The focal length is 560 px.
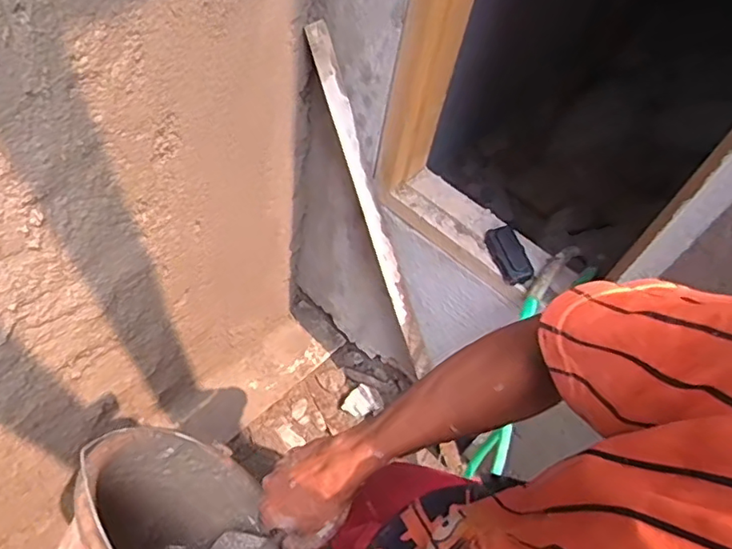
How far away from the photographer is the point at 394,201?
3.677 feet

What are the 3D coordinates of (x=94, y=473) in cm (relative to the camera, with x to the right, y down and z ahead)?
(-21.9, 16.0, 43.9)

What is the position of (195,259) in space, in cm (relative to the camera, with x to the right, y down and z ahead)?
(-34.8, -3.0, 112.5)

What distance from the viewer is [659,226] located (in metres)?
0.758

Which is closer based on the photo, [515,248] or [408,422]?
[408,422]

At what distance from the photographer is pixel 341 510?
0.495 metres

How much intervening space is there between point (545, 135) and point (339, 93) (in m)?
1.277

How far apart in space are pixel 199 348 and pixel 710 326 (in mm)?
1246

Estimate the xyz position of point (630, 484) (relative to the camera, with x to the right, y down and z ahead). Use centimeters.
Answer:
(11.8, 9.4, 26.1)

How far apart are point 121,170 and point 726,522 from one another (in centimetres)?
82.0

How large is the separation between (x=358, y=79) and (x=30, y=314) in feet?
2.181

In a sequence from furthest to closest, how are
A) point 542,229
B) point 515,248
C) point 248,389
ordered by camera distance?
point 542,229, point 248,389, point 515,248

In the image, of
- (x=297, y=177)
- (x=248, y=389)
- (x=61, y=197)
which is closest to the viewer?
(x=61, y=197)

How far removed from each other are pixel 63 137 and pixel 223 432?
104.3cm

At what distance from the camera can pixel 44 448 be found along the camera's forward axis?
3.683 feet

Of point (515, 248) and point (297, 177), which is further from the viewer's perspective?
point (297, 177)

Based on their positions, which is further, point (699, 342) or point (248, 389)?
point (248, 389)

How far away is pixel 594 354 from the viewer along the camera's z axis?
34.5cm

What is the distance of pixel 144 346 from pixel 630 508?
110.0cm

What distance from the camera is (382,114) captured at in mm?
1001

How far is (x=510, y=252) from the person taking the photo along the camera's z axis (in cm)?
103.0

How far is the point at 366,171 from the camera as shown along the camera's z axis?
3.545 feet

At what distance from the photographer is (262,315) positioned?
1585 millimetres
